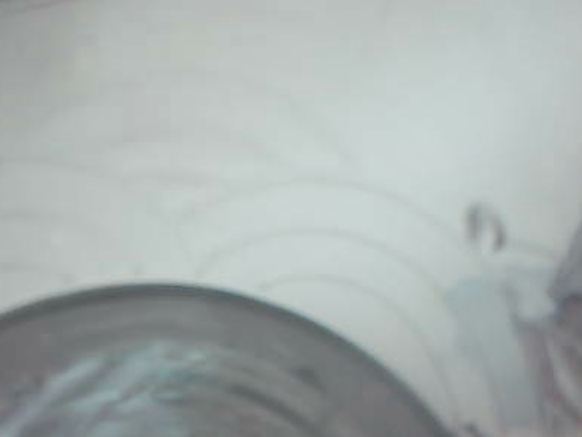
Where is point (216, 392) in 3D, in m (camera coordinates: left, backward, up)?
(0.024, -0.222, -0.056)

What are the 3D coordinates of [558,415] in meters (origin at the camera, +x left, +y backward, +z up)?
(-0.090, -0.240, -0.066)

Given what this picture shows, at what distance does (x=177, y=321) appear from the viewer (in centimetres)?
23.7

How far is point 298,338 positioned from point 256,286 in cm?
2.6

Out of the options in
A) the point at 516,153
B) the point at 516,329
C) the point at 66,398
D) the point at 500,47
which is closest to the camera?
the point at 66,398

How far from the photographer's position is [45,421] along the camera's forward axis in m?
0.20

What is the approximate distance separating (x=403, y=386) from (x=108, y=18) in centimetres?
26.8

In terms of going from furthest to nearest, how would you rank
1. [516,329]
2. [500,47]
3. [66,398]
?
1. [500,47]
2. [516,329]
3. [66,398]

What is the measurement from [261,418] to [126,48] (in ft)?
0.75

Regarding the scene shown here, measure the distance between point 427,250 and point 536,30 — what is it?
26.8cm

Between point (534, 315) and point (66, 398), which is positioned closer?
point (66, 398)

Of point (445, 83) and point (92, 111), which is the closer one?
point (92, 111)

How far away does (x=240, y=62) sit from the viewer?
1.236 ft

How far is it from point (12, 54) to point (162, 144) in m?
0.10

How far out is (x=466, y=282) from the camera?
0.28m

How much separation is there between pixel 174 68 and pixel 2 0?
11.3 centimetres

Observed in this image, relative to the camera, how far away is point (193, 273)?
0.25 m

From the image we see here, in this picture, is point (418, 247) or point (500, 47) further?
point (500, 47)

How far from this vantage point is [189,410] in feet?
0.71

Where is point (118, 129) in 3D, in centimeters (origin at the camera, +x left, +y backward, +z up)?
(8.0, -31.0, 4.1)

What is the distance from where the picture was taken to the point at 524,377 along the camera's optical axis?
25.0 cm

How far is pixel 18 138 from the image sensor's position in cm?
29.1

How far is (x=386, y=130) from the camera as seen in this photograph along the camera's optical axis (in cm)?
35.4
